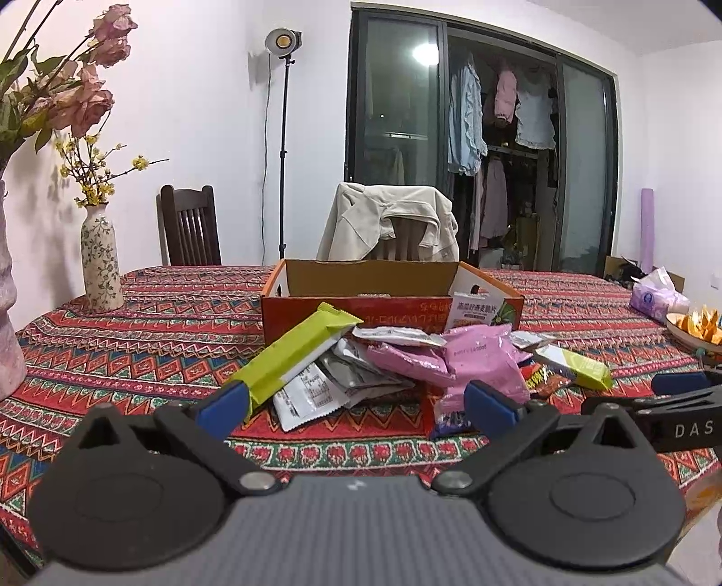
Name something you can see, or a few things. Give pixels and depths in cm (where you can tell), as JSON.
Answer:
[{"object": "long green bar packet", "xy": [289, 356], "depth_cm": 29.7}, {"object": "tissue pack", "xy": [654, 293]}, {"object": "open cardboard box", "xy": [388, 293]}, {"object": "patterned tablecloth", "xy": [136, 352], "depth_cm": 36.0}, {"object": "bigger vase", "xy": [7, 325]}, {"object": "flowered vase", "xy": [100, 266], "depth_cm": 45.9}]

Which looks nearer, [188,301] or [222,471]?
[222,471]

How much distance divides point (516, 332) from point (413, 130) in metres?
2.115

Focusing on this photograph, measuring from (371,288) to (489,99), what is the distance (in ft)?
9.420

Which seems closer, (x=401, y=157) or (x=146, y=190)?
(x=146, y=190)

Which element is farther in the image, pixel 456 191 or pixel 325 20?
pixel 456 191

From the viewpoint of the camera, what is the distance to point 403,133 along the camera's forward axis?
2108mm

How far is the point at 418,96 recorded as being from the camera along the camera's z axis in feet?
6.598

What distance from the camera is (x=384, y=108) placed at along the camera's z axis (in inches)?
80.07

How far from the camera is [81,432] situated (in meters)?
0.063

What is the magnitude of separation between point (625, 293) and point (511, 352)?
0.772 metres

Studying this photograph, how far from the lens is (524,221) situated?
3770 mm

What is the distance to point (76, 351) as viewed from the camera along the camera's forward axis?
1.111 ft

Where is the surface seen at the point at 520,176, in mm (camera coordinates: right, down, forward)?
(1972, -1497, 3539)

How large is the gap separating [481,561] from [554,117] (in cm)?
368.8

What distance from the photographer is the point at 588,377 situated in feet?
0.998

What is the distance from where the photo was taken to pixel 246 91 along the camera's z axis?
5.087 ft

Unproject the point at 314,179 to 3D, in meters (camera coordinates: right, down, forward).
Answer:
(-0.262, -0.741, 1.968)
